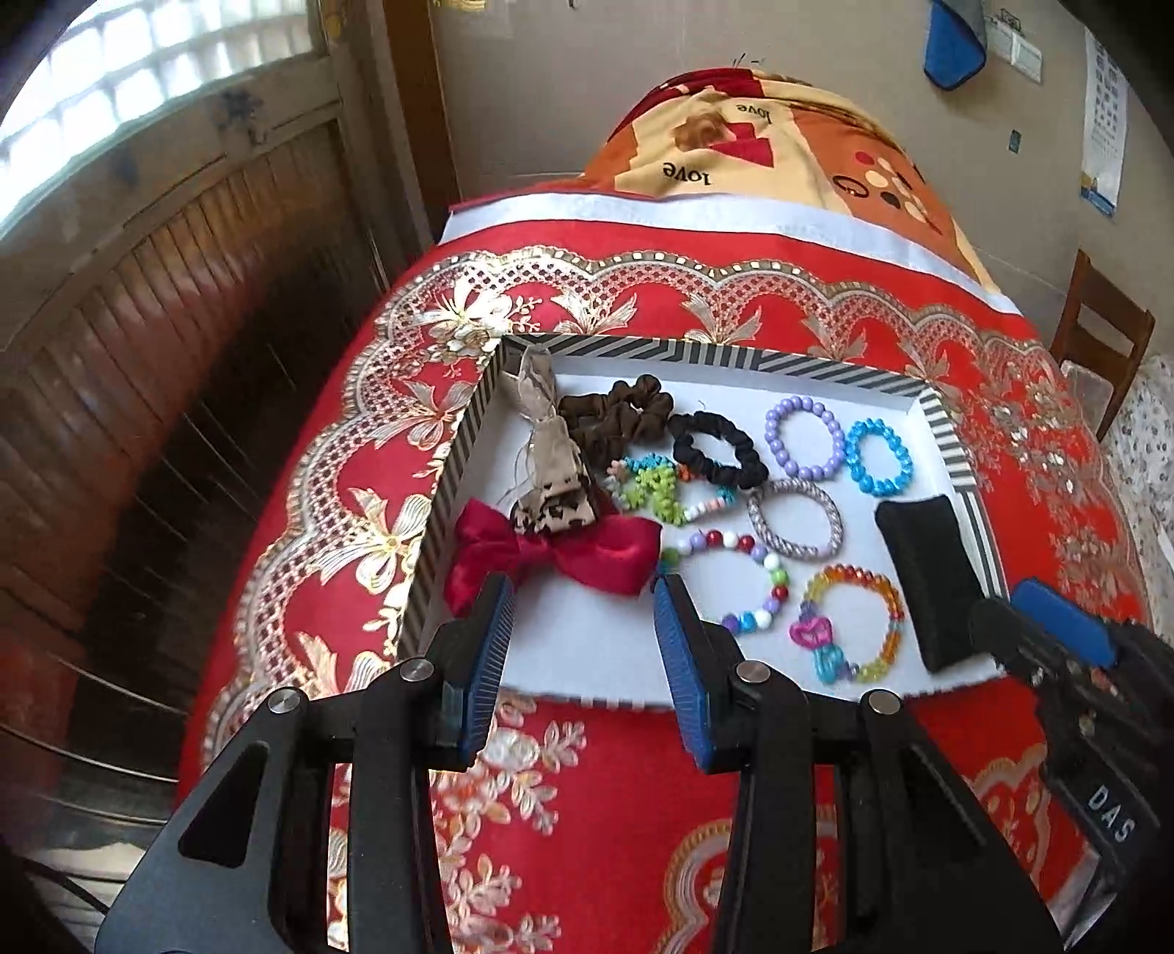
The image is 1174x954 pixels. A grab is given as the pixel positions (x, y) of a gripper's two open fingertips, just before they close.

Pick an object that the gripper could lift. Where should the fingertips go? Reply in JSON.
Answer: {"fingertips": [[588, 732], [594, 680]]}

